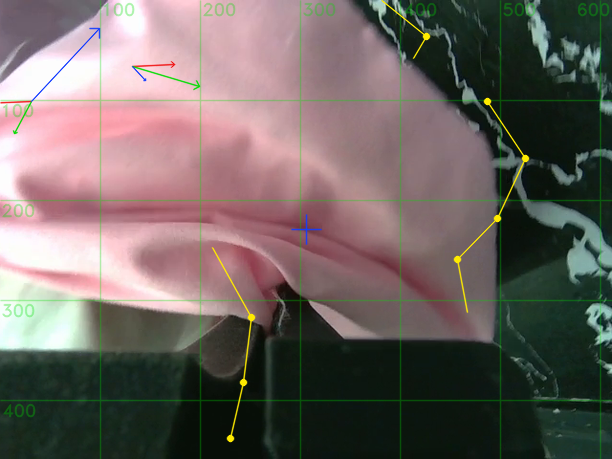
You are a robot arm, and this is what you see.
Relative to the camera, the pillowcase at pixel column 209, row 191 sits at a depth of 0.151 meters.
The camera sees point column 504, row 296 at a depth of 0.239 meters.
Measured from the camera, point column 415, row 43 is 0.215 meters away.
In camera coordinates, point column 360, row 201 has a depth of 0.157 meters.
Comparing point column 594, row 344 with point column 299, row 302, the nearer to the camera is point column 299, row 302.
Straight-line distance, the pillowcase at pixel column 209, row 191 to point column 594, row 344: 0.205 meters.
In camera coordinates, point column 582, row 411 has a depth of 0.235 meters.
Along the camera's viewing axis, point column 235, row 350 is 0.078 meters out.
